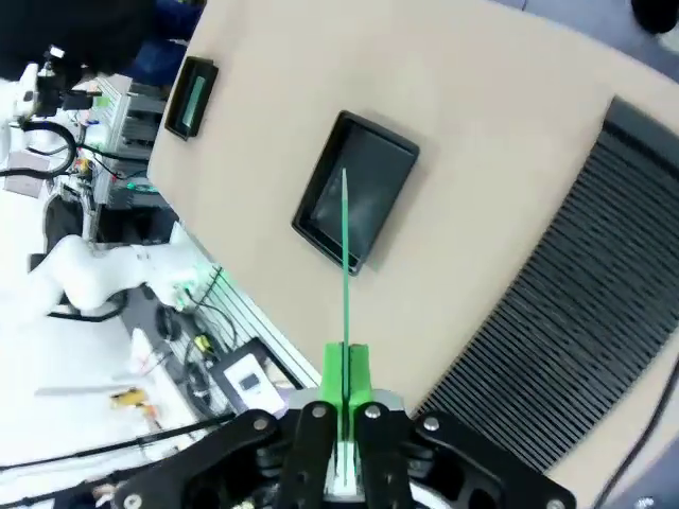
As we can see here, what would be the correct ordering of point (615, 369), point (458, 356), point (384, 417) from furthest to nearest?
point (458, 356) > point (615, 369) > point (384, 417)

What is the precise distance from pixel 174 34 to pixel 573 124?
4.312 feet

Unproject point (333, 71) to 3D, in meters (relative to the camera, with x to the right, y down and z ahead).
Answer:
(-0.008, -0.301, 0.537)

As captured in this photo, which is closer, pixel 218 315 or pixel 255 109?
pixel 255 109

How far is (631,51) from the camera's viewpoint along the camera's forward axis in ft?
2.782

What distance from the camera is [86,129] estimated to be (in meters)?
1.522

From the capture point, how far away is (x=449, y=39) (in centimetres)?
41.9

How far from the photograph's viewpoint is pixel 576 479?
1.111ft

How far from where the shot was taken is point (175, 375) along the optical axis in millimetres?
1176

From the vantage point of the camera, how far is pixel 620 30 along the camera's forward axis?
33.55 inches

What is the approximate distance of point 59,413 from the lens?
1.709m

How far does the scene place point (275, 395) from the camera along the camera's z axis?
795mm

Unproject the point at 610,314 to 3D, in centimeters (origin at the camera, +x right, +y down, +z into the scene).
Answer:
(27.2, 4.9, 31.0)

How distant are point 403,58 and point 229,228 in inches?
17.55

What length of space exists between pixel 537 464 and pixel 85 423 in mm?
2354

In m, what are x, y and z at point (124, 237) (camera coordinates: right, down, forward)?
(-1.677, -0.224, 2.650)

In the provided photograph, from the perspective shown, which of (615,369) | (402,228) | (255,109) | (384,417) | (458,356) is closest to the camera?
(384,417)

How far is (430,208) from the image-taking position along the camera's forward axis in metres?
0.459

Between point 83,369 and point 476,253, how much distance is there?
8.748ft

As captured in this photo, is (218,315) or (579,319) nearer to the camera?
(579,319)

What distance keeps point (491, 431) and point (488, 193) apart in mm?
279

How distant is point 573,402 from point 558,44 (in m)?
0.402

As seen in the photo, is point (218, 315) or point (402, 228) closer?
point (402, 228)
